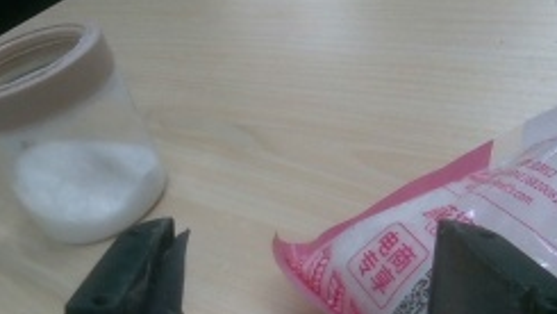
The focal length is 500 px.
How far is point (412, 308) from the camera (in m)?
0.144
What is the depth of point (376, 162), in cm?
26.0
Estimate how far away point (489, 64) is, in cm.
30.0
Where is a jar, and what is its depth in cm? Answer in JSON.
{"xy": [37, 96], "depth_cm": 20.9}
